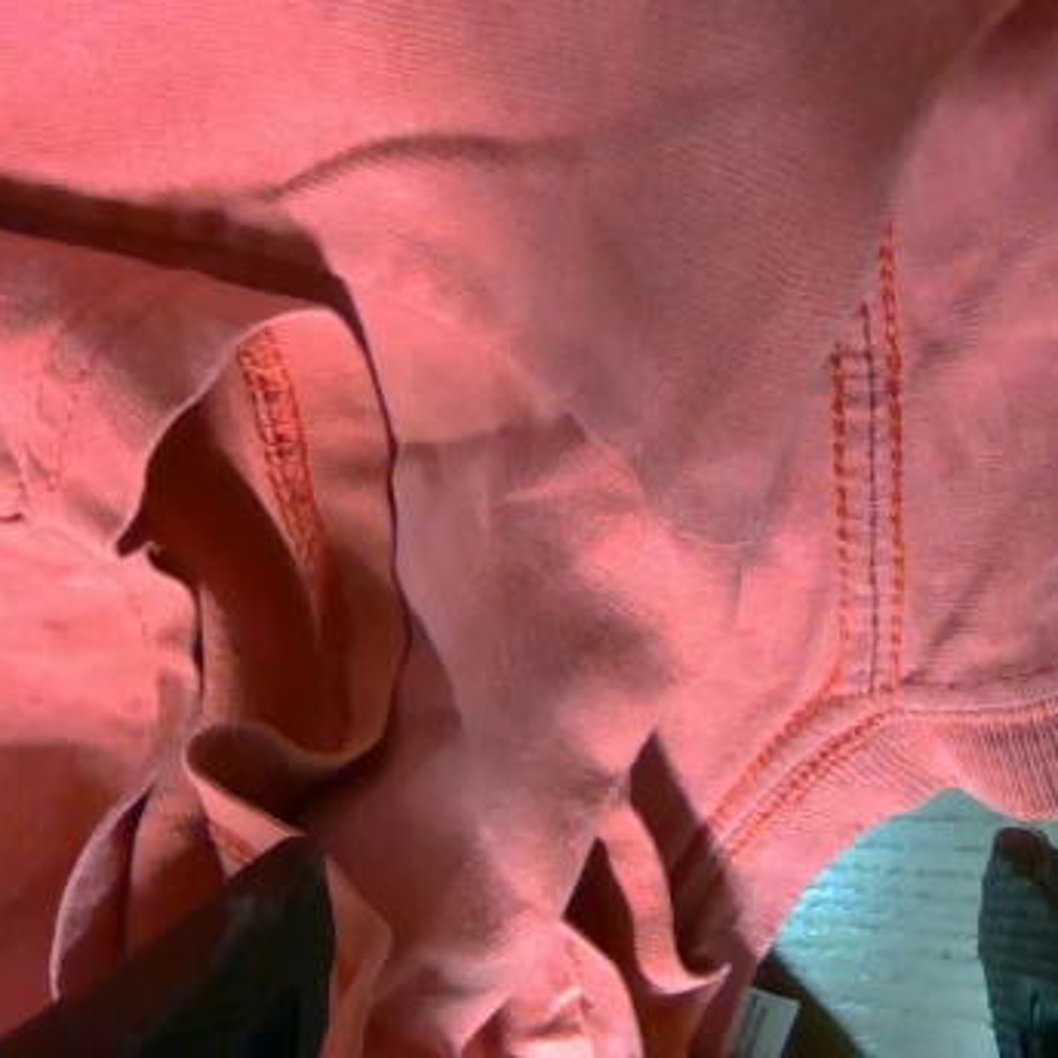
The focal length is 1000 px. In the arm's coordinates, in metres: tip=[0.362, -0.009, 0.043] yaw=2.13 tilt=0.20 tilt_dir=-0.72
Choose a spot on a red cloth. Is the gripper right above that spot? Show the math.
Red cloth: pixel (524, 570)
Where the gripper would land: (710, 671)
Offset right in the picture ≈ -0.023 m
Offset up in the picture ≈ 0.014 m
Picture right, in the arm's axes = (cos(yaw), sin(yaw)) = (cos(2.13), sin(2.13)) = (-0.531, 0.848)
Picture up, in the arm's axes = (-sin(yaw), cos(yaw)) = (-0.848, -0.531)
Move = offset right × picture right + offset up × picture up = -0.023 × (-0.531, 0.848) + 0.014 × (-0.848, -0.531) = (0.000, -0.027) m
Goal = tip + move = (0.362, -0.009) + (0.000, -0.027) = (0.362, -0.036) m
Distance to move = √(0.000² + (-0.027)²) = 0.027 m
Lined up (within 0.02 m)? 0.027 ≥ 0.02, so no
